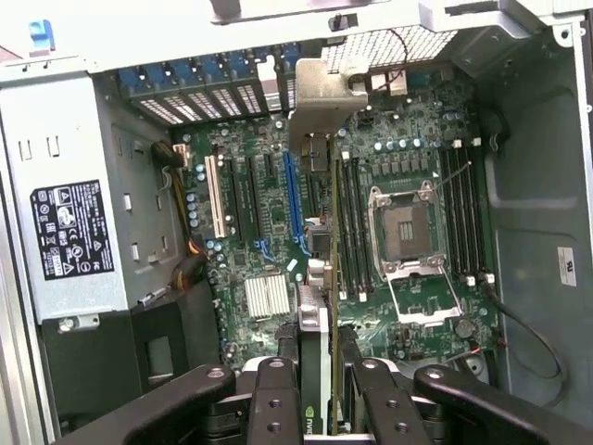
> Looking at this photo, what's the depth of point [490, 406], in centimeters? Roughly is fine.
9 centimeters
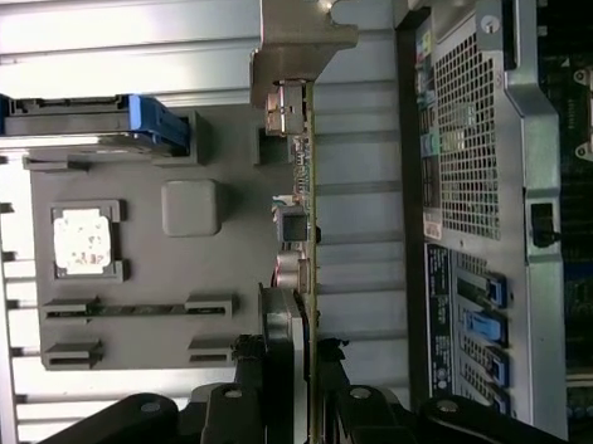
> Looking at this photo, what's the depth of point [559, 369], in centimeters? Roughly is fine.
24 centimeters
